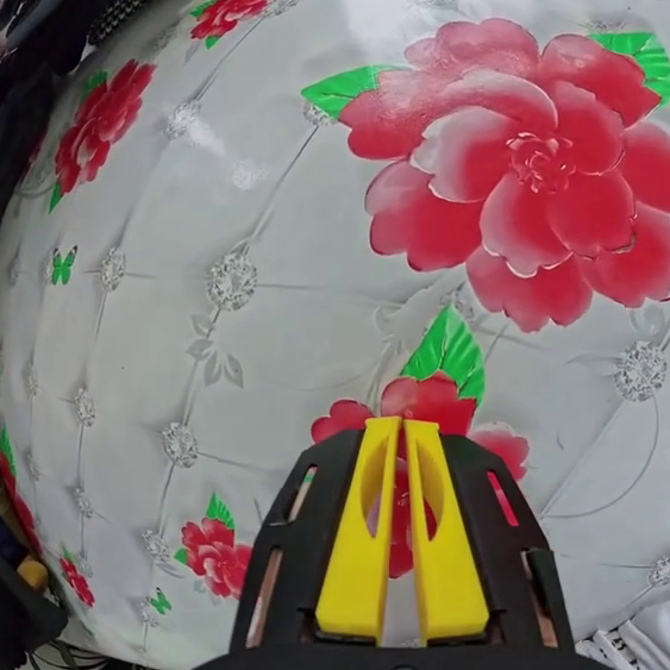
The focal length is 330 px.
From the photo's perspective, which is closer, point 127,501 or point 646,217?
point 646,217

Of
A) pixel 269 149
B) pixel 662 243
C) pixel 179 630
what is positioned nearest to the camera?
pixel 662 243

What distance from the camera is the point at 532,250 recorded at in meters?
0.162

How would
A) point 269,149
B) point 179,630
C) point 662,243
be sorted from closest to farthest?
point 662,243, point 269,149, point 179,630

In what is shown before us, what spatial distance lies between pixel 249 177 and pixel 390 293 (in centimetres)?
12.7

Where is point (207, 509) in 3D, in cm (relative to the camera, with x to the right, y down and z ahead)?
(-11.0, 13.2, 24.0)

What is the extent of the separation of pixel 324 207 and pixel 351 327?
0.075 m

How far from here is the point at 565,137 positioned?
0.154 meters

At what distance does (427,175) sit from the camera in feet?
0.594

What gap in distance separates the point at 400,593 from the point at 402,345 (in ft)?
0.573

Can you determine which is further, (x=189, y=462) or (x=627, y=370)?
(x=189, y=462)

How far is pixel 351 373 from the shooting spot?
0.644 ft

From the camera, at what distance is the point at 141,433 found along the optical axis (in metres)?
0.259

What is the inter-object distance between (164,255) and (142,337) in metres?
0.065

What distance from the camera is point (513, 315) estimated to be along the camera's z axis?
0.545 ft

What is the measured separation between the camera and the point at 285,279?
0.210 metres

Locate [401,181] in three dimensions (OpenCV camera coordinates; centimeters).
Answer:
(3.4, -9.0, 18.6)

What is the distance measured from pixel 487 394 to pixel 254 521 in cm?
19.1

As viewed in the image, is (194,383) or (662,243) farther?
(194,383)

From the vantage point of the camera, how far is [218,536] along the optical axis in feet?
0.781

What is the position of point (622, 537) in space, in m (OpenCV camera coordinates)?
(0.187, 0.125, 0.134)

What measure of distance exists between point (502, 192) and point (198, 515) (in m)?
0.317

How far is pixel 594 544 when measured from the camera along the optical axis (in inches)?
5.58
